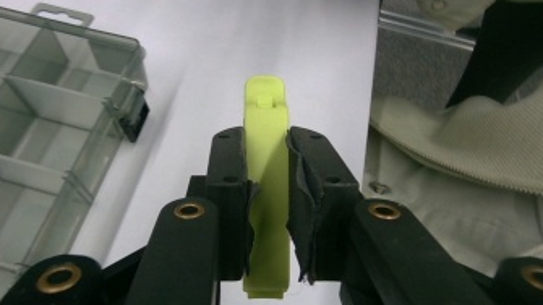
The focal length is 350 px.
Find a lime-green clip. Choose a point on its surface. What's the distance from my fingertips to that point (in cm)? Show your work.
Where the fingertips would meet: at (274, 178), depth ≈ 11.2 cm
Lime-green clip: at (265, 120), depth ≈ 9.6 cm
Ahead = object depth - fingertip depth = 9.6 - 11.2 = -1.6 cm
Right of the fingertips ≈ -0.4 cm
Down from the fingertips ≈ -1.6 cm
Distance = √(ahead² + right² + down²) = √((-1.6)² + (-0.4)² + (-1.6)²) = 2.3 cm
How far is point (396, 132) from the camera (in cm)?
30.5
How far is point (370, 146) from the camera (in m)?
0.32
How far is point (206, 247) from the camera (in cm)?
6.4
